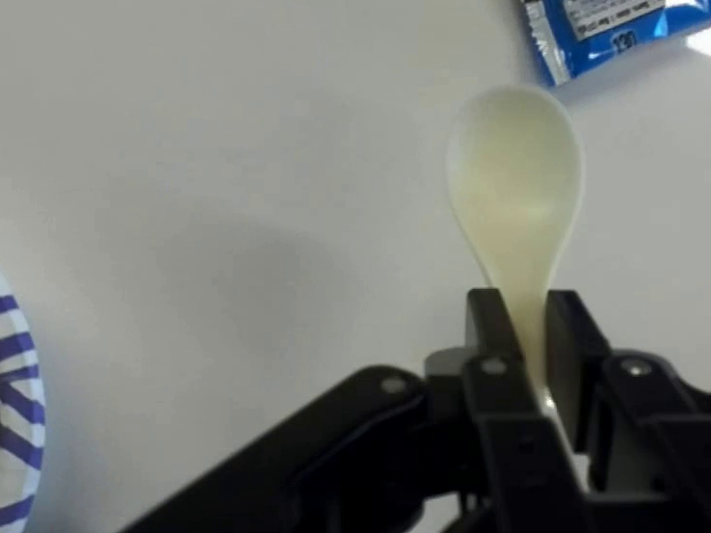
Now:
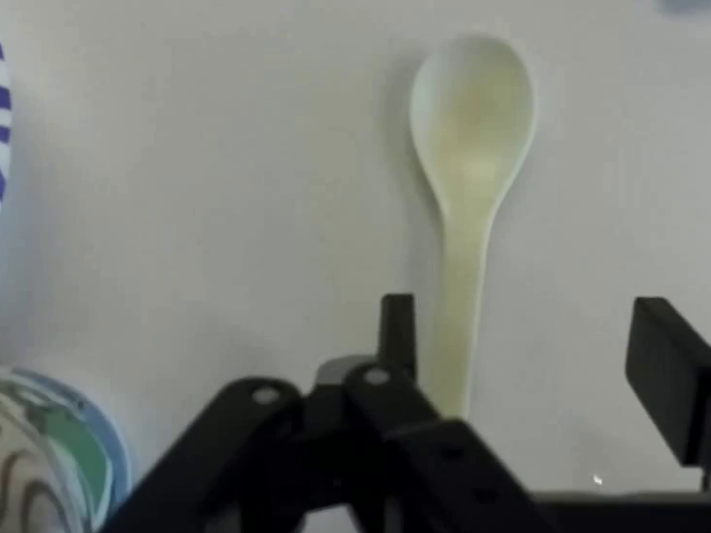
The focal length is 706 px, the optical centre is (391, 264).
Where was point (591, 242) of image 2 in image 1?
hidden
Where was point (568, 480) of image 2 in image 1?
hidden
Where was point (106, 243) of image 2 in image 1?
[128, 416]
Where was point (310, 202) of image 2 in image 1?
[291, 341]
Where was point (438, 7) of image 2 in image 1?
[363, 150]
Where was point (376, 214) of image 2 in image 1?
[348, 338]
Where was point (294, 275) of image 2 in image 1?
[291, 405]
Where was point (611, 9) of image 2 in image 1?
hidden
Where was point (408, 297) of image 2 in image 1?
moved
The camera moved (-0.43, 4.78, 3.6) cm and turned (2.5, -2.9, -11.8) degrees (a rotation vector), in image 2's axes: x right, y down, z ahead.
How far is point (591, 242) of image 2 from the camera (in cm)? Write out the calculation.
Match in image 1: hidden, so can't triangulate
Depth ≈ 21.0 cm
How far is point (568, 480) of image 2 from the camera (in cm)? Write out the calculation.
Match in image 1: hidden, so can't triangulate
Depth ≈ 20.4 cm
